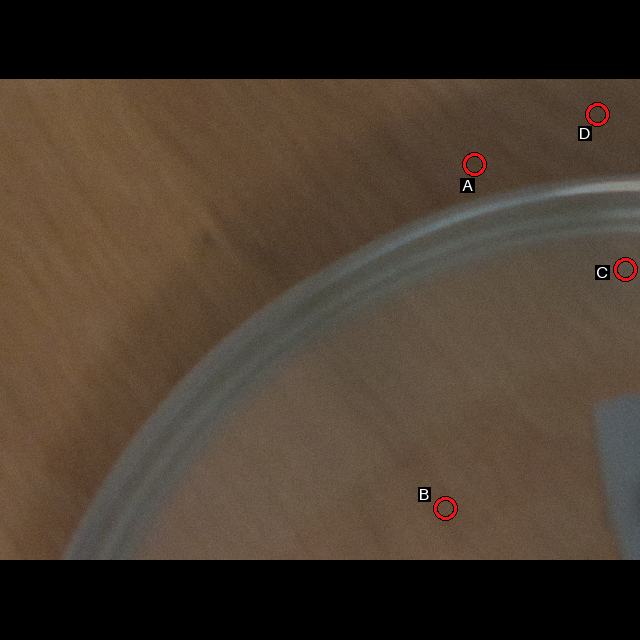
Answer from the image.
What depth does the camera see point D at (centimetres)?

18.8

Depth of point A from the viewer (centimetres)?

18.8

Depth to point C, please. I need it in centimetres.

18.7

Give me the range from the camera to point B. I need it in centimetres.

18.6

